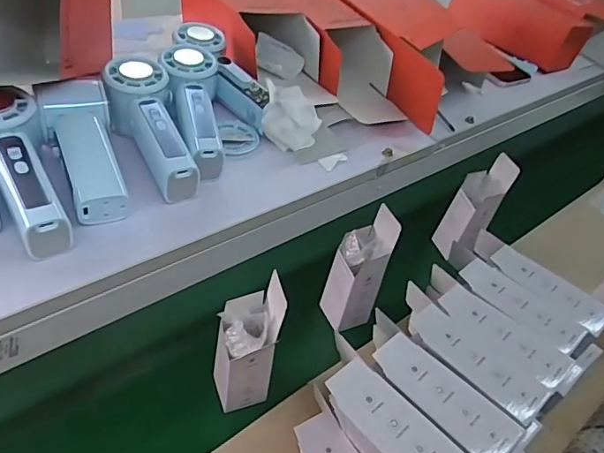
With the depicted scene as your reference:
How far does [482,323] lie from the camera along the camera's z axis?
2.367 ft

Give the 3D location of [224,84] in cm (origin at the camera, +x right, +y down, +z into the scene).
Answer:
(-8.2, -15.0, 52.5)

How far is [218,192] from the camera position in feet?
1.52

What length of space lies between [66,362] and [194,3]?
693 mm

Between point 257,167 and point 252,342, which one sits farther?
point 252,342

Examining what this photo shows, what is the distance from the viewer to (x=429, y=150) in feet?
1.92

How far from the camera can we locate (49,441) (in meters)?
0.91

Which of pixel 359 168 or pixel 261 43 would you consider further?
pixel 261 43

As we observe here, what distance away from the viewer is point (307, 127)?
0.53m

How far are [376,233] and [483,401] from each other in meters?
0.34

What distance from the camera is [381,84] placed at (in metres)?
0.63

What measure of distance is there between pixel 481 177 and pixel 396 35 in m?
0.55

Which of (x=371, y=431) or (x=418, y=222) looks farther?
(x=418, y=222)

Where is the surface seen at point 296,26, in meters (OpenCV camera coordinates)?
(-0.007, -0.237, 0.587)

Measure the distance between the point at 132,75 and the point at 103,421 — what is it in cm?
74.3

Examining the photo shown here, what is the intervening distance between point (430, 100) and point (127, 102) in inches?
12.47

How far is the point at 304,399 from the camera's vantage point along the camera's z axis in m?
0.79

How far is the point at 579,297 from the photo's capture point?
771 mm

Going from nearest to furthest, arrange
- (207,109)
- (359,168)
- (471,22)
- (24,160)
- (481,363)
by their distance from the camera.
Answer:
(24,160) < (207,109) < (359,168) < (481,363) < (471,22)

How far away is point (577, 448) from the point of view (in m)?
1.15

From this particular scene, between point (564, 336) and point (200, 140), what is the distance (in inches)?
23.51

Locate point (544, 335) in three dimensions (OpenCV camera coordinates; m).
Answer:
(0.350, 0.157, 0.714)

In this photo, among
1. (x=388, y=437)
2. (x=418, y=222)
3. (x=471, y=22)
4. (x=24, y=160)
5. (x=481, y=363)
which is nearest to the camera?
(x=24, y=160)
